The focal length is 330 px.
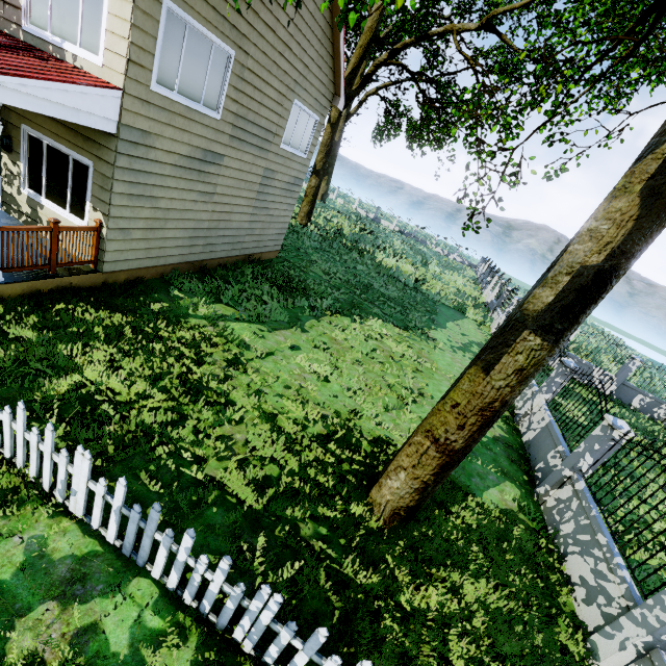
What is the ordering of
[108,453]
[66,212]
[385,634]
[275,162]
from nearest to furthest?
[385,634]
[108,453]
[66,212]
[275,162]

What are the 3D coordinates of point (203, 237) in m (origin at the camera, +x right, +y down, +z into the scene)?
(-3.74, -2.75, 9.62)

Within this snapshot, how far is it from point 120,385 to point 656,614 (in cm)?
790

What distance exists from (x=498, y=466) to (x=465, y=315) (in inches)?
519

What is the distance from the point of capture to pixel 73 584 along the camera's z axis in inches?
125

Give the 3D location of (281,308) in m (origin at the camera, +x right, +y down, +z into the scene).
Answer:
(-1.59, -0.76, 10.30)

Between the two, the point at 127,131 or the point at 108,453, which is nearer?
the point at 108,453

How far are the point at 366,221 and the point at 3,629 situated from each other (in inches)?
1679

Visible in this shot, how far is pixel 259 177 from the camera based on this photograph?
10.5 metres

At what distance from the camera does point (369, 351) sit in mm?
10242

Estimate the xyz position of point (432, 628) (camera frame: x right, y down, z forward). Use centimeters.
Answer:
(122, 362, 408)

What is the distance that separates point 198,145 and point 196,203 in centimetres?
141

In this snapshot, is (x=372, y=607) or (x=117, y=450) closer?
(x=372, y=607)

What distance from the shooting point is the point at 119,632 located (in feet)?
10.00

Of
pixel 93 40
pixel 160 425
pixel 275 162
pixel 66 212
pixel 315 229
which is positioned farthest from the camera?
pixel 315 229

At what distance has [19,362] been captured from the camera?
4918 mm

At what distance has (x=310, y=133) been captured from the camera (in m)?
12.0

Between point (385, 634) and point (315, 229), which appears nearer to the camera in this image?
point (385, 634)

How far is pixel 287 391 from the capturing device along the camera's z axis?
6.94 meters

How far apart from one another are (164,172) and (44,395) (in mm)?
5209

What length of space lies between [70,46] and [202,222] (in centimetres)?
403

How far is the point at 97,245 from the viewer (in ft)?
23.0

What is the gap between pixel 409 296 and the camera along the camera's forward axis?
18094 millimetres
